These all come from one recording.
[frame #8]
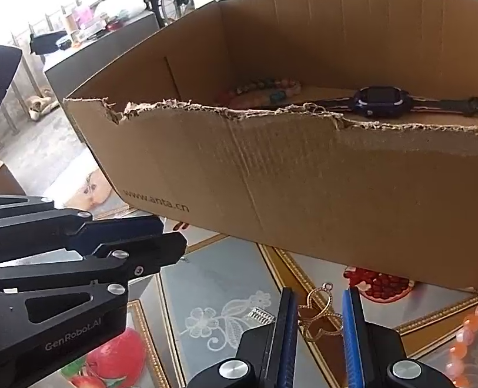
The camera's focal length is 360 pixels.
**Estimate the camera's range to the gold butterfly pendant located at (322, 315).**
around 0.194 metres

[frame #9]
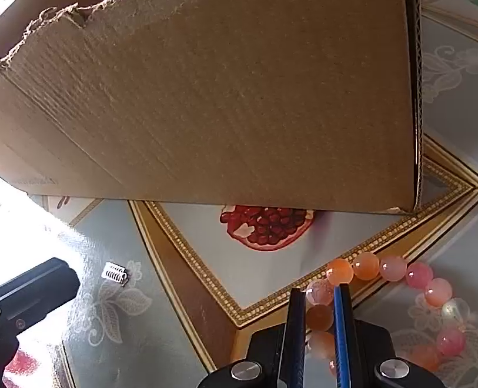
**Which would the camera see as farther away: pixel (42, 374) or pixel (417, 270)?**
pixel (42, 374)

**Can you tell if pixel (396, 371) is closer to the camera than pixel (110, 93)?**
yes

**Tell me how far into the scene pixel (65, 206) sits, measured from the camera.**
around 0.226 metres

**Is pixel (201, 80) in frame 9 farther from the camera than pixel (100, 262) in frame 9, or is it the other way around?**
pixel (100, 262) in frame 9

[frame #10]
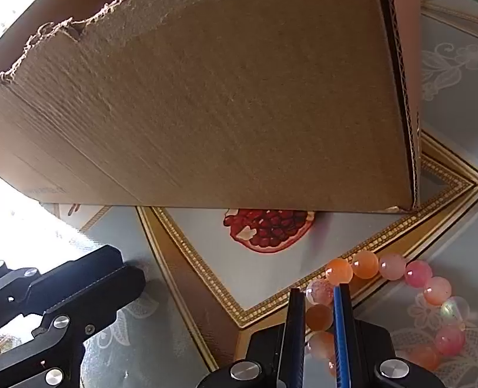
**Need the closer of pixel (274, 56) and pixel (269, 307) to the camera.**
pixel (274, 56)

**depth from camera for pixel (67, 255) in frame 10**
around 0.217 metres

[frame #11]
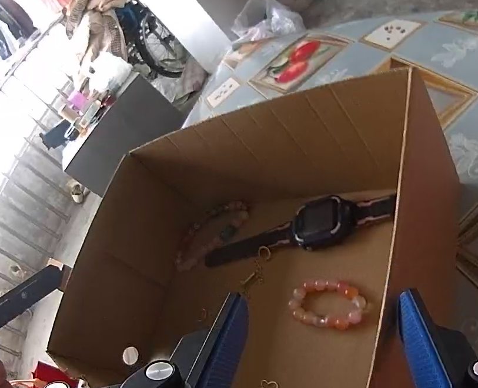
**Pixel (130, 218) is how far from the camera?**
around 0.367 metres

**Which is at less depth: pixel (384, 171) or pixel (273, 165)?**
pixel (384, 171)

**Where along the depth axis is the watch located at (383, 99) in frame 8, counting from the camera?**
around 0.305 metres

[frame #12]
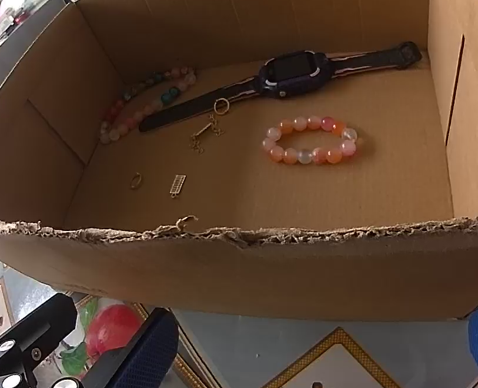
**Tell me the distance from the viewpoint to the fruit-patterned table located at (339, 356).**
around 0.161 metres

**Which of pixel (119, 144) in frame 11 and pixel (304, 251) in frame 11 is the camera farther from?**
pixel (119, 144) in frame 11

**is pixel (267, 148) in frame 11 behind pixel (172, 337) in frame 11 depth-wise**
no

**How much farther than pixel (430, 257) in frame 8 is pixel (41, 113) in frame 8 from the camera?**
around 1.959 metres

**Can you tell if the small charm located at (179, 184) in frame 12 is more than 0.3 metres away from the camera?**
no

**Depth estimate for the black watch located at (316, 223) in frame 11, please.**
around 0.282 metres

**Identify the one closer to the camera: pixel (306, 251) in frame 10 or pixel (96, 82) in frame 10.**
pixel (96, 82) in frame 10

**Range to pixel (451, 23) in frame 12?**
around 0.147 metres

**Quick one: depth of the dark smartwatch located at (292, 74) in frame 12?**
around 0.255 metres

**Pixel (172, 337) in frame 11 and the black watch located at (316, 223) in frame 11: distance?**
around 0.186 metres

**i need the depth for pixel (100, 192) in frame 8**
around 0.349 metres

